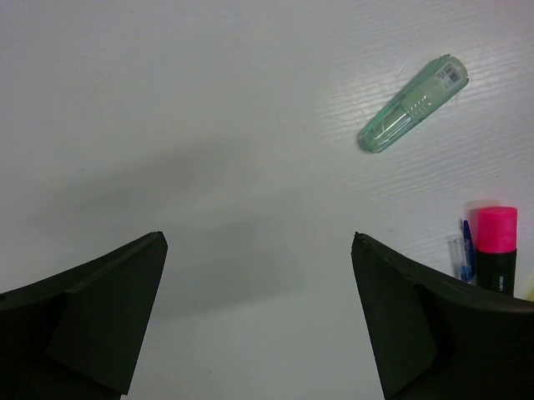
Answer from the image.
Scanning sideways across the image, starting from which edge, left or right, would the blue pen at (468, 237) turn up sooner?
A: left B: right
B
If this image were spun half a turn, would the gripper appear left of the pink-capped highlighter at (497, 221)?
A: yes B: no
B
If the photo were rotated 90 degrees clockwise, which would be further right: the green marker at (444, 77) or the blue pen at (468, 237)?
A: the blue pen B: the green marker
B
